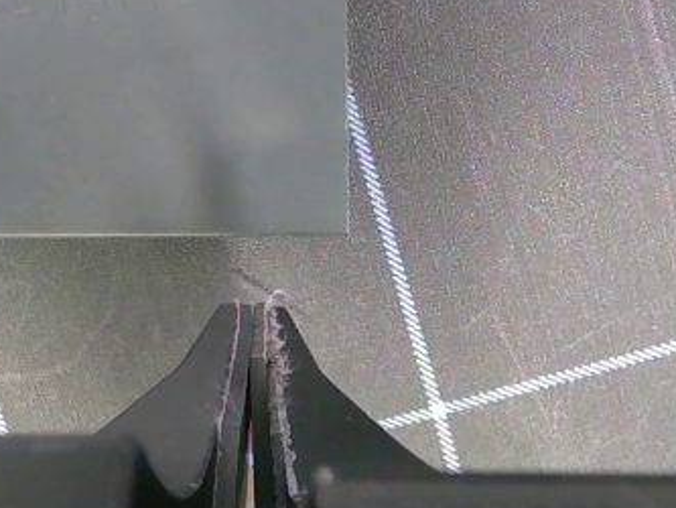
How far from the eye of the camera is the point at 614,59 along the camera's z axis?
0.181 m

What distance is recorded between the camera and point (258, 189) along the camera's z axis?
159mm

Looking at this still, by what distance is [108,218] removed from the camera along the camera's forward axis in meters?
0.160

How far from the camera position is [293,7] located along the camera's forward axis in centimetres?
15.4

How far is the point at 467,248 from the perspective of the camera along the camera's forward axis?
18.6 centimetres

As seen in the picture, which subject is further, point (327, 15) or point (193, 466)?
point (327, 15)

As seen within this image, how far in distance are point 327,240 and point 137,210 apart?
0.153 ft

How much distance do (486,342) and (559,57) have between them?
66mm

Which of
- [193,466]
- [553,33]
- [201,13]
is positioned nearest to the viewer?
[193,466]

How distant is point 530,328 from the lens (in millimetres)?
189

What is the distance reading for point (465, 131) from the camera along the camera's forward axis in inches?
7.21

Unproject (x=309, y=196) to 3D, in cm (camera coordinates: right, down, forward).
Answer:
(-0.6, -1.2, 16.1)

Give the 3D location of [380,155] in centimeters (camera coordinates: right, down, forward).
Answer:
(0.9, -2.3, 18.3)

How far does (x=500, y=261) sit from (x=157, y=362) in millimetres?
84

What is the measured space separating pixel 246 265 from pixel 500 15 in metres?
0.081

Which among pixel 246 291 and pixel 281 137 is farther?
pixel 246 291

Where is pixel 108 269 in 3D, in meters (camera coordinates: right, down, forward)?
(-0.055, 0.004, 0.186)

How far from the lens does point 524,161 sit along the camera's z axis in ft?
0.604

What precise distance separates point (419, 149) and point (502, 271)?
34 mm

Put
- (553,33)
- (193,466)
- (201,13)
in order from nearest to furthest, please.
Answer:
1. (193,466)
2. (201,13)
3. (553,33)

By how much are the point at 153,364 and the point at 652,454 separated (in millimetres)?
119

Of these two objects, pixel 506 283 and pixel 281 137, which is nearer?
pixel 281 137

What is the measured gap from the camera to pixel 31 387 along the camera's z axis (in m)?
0.189
